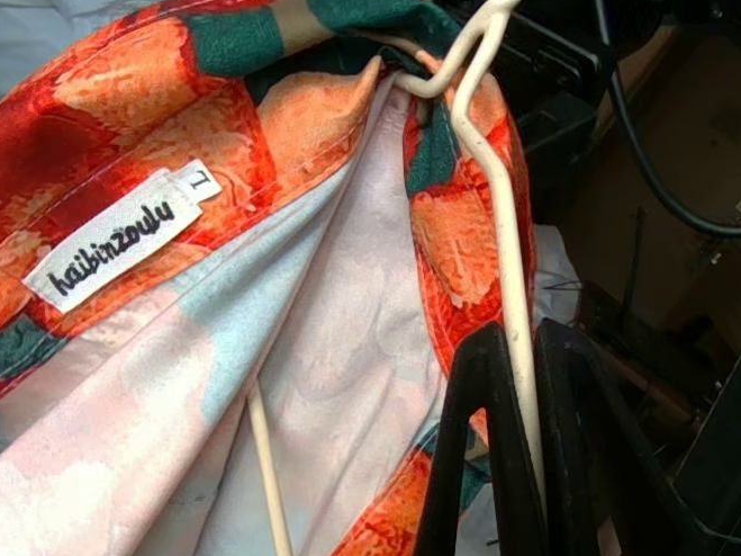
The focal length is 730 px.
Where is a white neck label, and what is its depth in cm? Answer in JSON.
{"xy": [134, 227], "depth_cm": 18.2}
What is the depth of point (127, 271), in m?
0.19
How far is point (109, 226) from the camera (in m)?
0.18
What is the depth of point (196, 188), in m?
0.18
